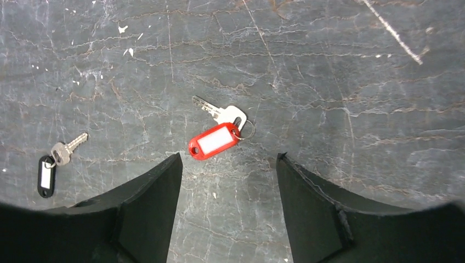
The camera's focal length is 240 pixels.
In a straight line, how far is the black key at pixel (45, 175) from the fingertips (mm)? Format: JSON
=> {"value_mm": 234}
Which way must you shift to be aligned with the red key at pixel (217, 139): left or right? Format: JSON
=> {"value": "left"}
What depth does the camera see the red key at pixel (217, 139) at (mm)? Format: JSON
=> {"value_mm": 201}
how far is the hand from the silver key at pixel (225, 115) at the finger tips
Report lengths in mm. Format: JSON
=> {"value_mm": 63}
